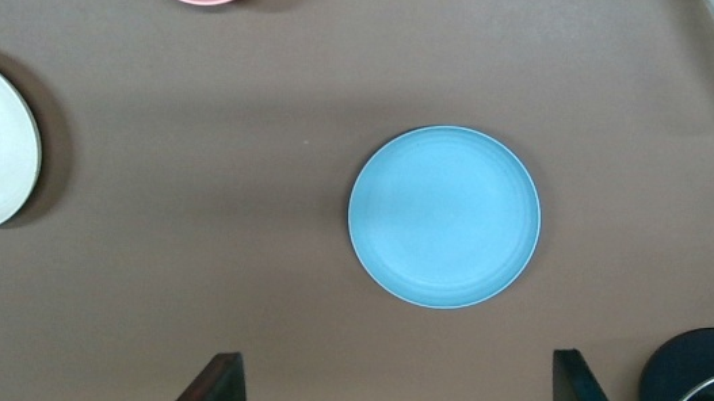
* **the blue plate est. width:** 203 mm
* **the blue plate range from camera:** 566 mm
